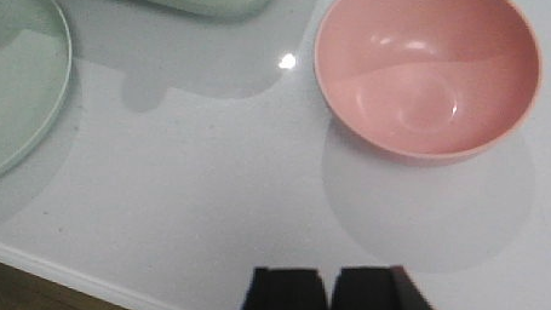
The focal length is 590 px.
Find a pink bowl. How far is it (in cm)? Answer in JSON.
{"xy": [428, 57], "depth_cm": 40.1}
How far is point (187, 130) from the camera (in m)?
0.396
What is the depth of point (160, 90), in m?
0.408
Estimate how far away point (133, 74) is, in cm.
41.2
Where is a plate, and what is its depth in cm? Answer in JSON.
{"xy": [3, 41], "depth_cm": 41.5}
